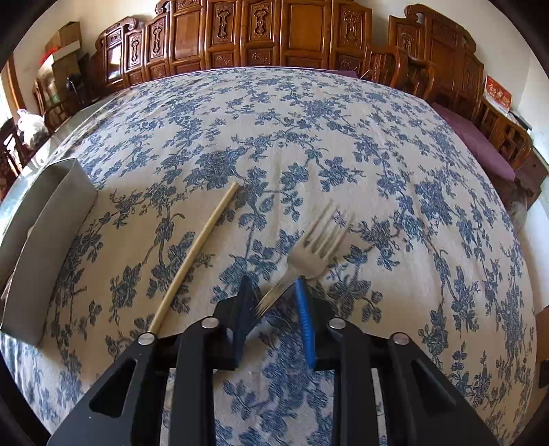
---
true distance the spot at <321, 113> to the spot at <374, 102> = 16.3 centimetres
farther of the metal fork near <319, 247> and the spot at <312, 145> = The spot at <312, 145>
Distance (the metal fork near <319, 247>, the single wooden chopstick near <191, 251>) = 8.9 centimetres
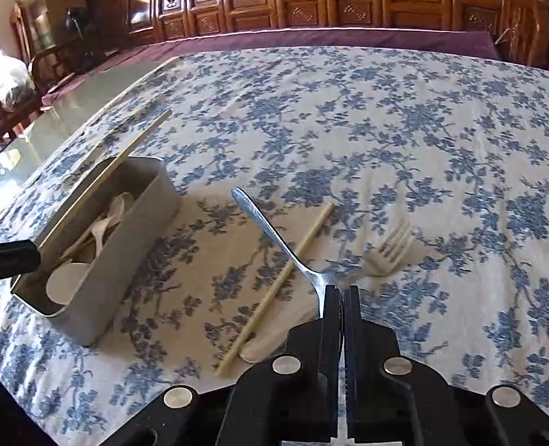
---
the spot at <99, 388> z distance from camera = 24.6 centimetres
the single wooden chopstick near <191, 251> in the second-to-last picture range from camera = 14.0 centimetres
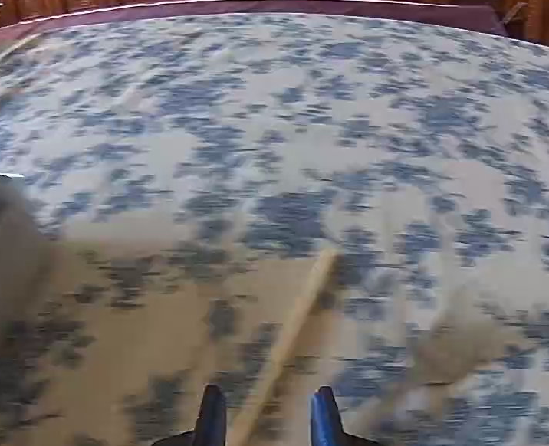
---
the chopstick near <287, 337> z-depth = 21.9 centimetres
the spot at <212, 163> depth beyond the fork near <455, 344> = 12.7 centimetres
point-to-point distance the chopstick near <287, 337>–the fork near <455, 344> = 8.2 centimetres
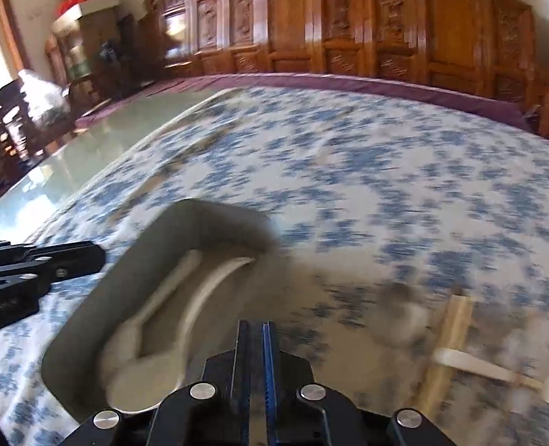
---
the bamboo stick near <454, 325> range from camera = 20.4 centimetres
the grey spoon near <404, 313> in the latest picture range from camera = 22.2 centimetres
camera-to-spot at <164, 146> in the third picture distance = 36.1 centimetres
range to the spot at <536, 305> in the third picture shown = 22.5 centimetres
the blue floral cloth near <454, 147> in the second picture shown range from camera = 36.4 centimetres
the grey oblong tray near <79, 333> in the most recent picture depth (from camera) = 19.6 centimetres
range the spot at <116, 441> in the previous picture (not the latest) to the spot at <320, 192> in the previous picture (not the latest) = 19.5 centimetres
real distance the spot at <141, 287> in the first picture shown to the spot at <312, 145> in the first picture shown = 21.2 centimetres
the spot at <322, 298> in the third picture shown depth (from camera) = 23.7 centimetres
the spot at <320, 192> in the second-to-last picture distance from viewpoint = 30.5 centimetres
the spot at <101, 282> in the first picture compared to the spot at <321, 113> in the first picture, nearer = The spot at <101, 282> in the first picture
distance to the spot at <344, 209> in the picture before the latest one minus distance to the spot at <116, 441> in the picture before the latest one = 11.1 centimetres
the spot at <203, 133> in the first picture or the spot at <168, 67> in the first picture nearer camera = The spot at <203, 133> in the first picture
